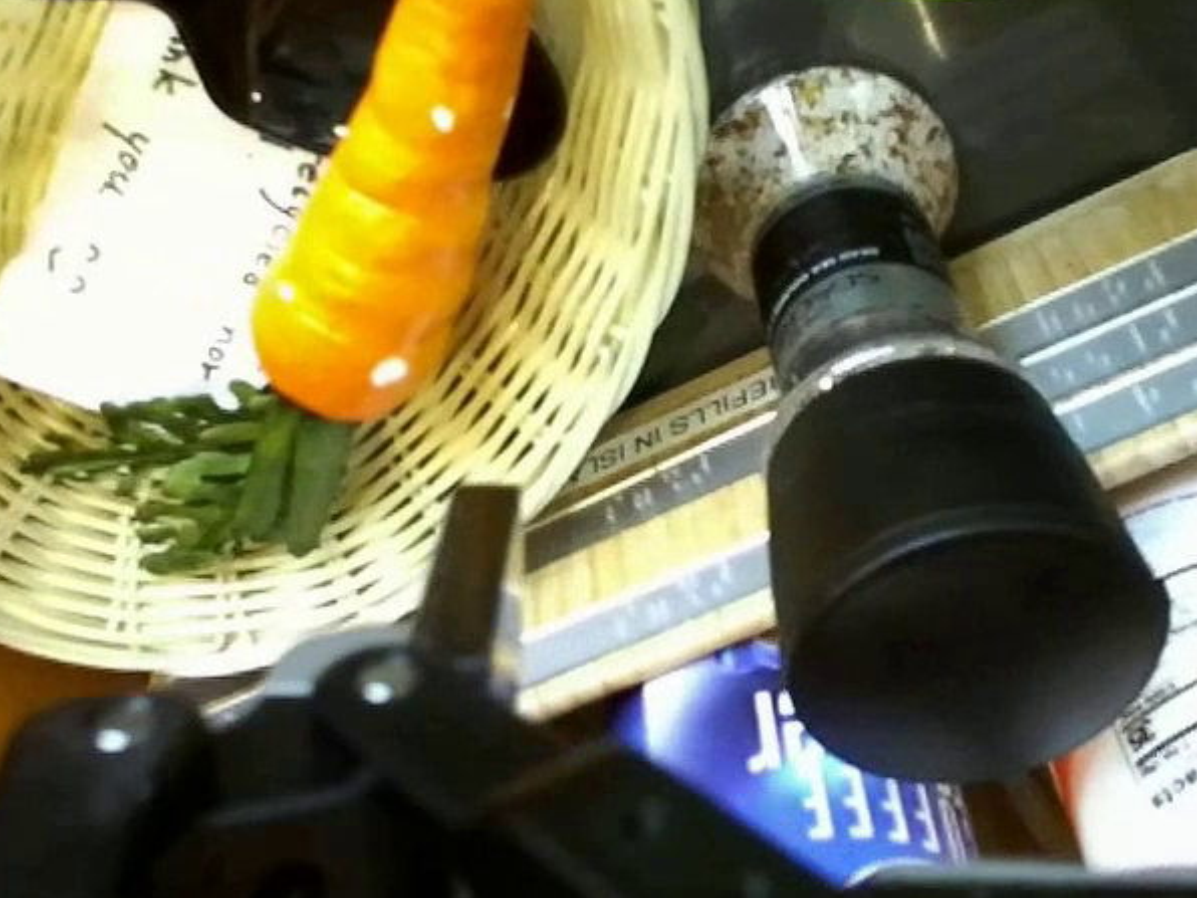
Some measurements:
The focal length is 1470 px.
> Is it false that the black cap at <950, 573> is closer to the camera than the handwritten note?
no
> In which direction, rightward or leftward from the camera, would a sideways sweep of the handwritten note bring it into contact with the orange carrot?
rightward
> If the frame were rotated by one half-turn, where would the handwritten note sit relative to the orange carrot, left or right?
right
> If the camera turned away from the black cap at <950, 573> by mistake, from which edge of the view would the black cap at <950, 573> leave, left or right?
right
